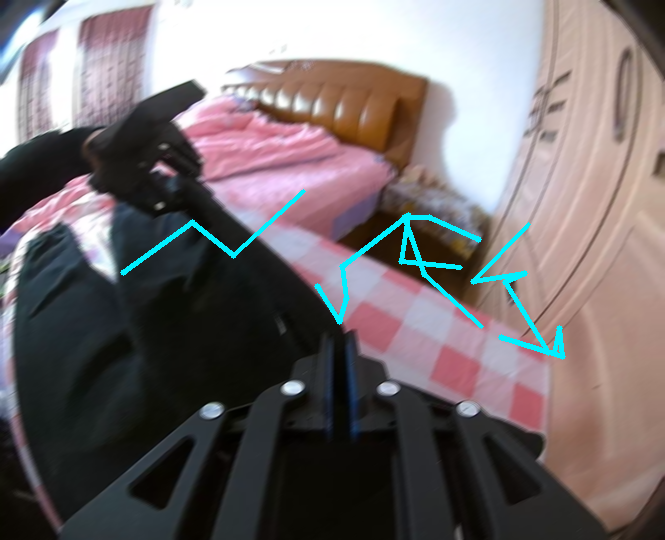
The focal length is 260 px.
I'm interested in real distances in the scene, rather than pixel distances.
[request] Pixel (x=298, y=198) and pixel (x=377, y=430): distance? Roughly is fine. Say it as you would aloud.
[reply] eighty-one centimetres
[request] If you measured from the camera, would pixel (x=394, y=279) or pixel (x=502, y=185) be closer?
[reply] pixel (x=394, y=279)
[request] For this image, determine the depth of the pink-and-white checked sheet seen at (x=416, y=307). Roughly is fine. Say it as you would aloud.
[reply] thirty-two centimetres
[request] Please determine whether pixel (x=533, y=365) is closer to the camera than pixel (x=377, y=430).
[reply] no
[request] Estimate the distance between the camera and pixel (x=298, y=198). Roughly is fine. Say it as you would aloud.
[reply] eighty-one centimetres
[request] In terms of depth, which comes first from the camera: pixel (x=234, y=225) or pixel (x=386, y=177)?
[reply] pixel (x=234, y=225)
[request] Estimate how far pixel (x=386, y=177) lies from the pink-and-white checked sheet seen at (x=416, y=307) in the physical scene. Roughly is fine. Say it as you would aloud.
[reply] one hundred thirteen centimetres
